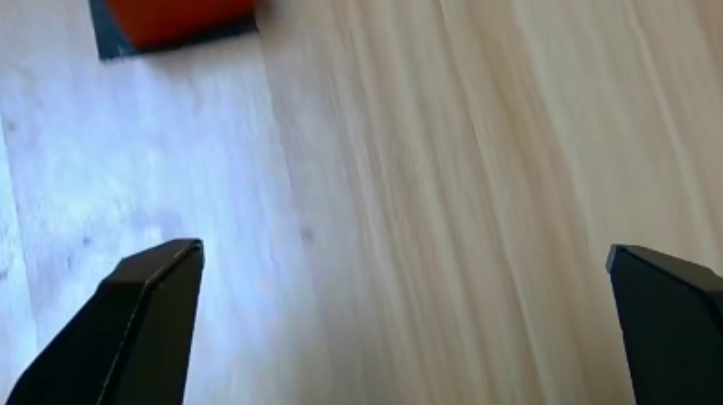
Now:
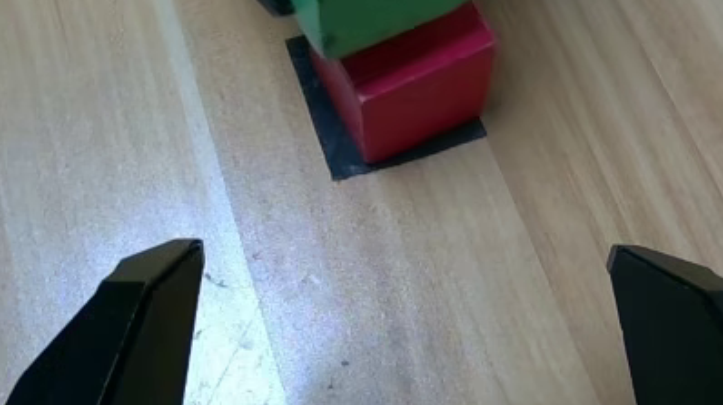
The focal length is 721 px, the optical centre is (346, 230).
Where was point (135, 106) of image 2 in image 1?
out of view
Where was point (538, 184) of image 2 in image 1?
[299, 87]
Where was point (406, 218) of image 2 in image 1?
[165, 107]
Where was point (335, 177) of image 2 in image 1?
[102, 57]
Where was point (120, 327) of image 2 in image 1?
on the gripper
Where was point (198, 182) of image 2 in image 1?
out of view
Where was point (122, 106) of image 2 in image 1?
out of view
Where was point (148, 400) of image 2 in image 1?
on the gripper
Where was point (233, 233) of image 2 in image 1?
out of view
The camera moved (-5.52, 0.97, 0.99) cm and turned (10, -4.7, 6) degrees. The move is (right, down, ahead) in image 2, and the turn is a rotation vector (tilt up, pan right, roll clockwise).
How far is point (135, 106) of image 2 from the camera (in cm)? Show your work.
In image 1: out of view, so can't triangulate
Depth ≈ 23.1 cm
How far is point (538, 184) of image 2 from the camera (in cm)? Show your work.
In image 1: (299, 87)
Lens distortion: small
Without the rotation = (299, 87) rotated by (-10, 4.7, -6) degrees = (351, 217)
Parallax in x = 351 − 538 = -187 px
Pixels from centre = 351 − 346 = 5 px
Depth = (focal length × move right − pixels from centre × move ahead) / parallax = (721 × (-5.52) − 5 × 0.99) / (-187) = (-3979.92 − 4.95) / (-187) = -3984.87 / (-187) = 21.3 cm
